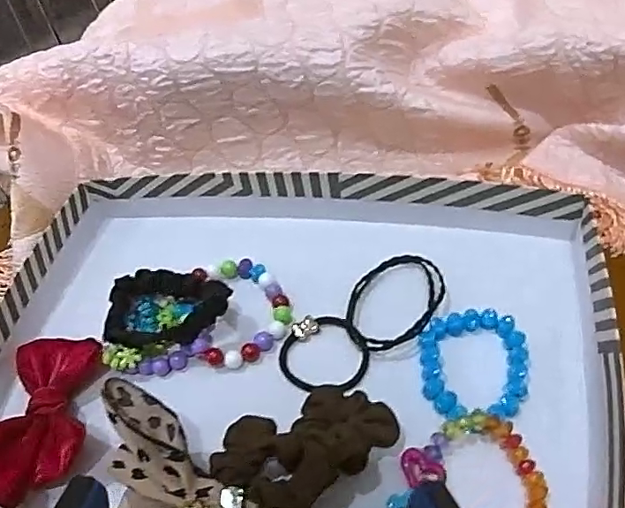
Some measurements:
the leopard bow at (190, 494) z distance from camera (mm): 206
pixel (401, 51) z distance from camera (mm): 343
pixel (267, 103) z distance from camera (mm): 349
